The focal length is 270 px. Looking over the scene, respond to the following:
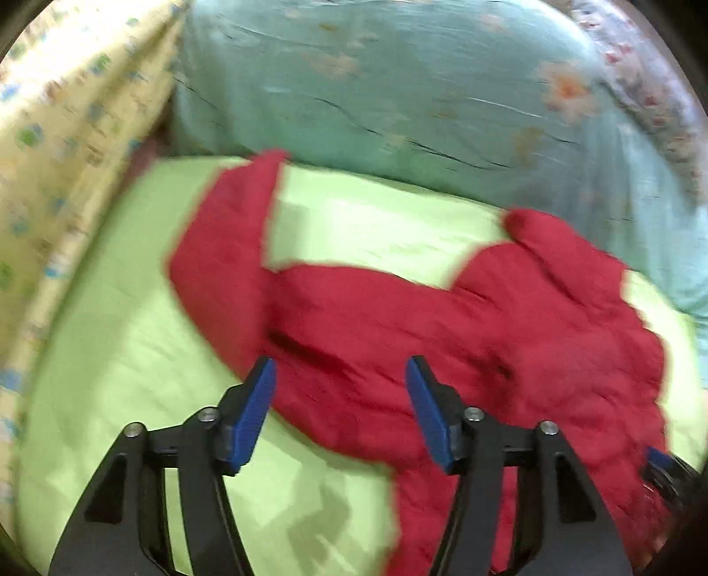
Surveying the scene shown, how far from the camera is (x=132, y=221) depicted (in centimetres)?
27.2

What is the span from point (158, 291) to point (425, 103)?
1.203ft

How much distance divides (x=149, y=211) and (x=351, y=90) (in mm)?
300

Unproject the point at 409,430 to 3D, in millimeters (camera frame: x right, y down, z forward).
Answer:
(41, 84, 146)

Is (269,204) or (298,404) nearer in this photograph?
(298,404)

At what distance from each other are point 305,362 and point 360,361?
0.128 feet

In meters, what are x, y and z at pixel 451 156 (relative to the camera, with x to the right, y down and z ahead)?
(0.144, -0.176, 0.308)

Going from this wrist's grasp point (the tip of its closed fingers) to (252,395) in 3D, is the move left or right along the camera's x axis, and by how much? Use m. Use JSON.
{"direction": "left", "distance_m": 0.031}

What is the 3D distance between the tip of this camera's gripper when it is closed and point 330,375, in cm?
4.8

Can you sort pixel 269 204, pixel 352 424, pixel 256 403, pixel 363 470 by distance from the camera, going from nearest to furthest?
pixel 256 403, pixel 352 424, pixel 363 470, pixel 269 204

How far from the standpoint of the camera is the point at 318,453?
17.5cm

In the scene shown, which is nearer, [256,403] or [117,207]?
[256,403]

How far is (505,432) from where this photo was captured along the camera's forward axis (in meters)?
0.07

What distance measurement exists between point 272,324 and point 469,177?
31.7 cm

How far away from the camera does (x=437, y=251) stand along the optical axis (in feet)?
0.95

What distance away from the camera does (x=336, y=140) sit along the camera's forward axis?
0.33 m

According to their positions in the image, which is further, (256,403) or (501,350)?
(501,350)

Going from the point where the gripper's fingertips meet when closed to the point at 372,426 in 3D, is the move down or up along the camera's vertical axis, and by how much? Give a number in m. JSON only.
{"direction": "down", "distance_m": 0.044}

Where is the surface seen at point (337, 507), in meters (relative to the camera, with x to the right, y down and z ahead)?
(-0.003, 0.155, 0.151)

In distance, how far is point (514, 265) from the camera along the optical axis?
23.6cm

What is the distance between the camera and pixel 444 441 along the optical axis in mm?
68

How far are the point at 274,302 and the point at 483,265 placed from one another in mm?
199

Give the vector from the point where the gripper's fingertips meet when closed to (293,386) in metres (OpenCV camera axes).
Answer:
(-0.031, 0.028, 0.037)

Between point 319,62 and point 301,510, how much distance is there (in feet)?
1.46

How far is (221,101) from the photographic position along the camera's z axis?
0.973 feet

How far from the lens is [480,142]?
11.01 inches

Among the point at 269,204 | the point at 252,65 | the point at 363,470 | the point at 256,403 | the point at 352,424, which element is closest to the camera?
the point at 256,403
